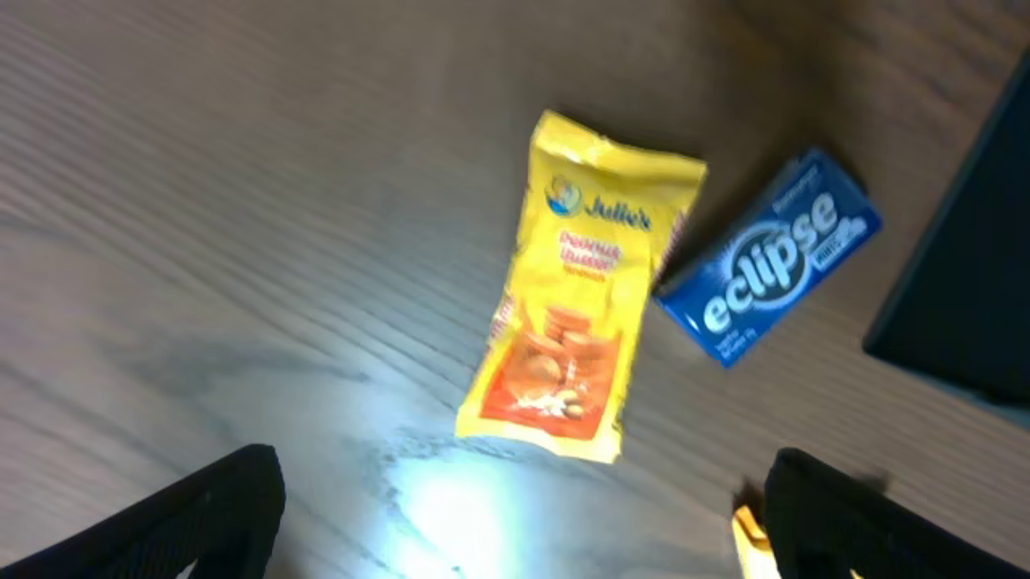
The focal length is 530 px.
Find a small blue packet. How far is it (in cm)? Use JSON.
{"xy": [810, 222], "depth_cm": 18.3}
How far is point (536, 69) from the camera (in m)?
0.206
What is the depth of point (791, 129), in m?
0.204
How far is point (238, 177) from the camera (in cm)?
21.6
